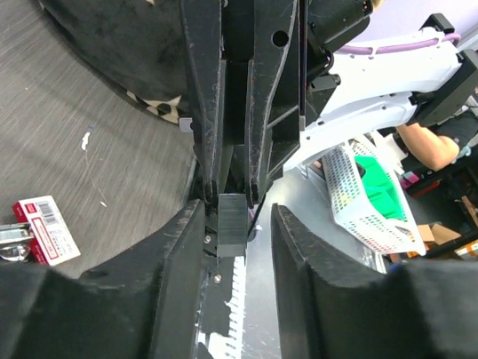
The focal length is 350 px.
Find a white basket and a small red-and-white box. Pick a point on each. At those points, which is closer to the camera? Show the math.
White basket: pixel (386, 235), depth ~ 79.7 cm
Small red-and-white box: pixel (54, 246), depth ~ 32.4 cm
Compare the depths: 32.4 < 79.7
Closer to the camera: small red-and-white box
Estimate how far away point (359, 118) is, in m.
0.446
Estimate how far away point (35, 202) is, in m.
0.331
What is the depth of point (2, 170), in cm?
35.1
